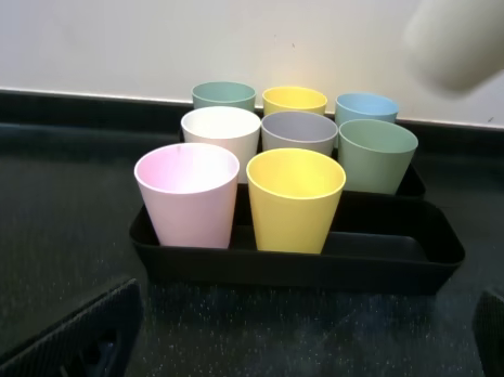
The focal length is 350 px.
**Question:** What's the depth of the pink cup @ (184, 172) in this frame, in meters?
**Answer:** 0.299 m

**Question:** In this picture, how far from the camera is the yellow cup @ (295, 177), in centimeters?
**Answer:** 32.0 cm

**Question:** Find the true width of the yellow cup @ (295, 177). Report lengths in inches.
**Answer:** 2.7 in

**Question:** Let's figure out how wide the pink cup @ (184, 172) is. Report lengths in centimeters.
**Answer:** 6.8 cm

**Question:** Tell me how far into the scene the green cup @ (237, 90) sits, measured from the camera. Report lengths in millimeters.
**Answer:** 474 mm

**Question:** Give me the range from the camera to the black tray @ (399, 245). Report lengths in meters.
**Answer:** 0.351 m

